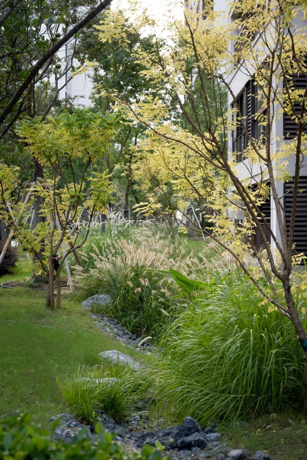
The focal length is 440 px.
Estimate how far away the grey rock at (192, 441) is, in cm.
360.5
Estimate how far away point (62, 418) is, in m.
3.871
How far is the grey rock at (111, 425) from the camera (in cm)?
403.1
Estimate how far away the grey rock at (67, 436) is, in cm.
353.1
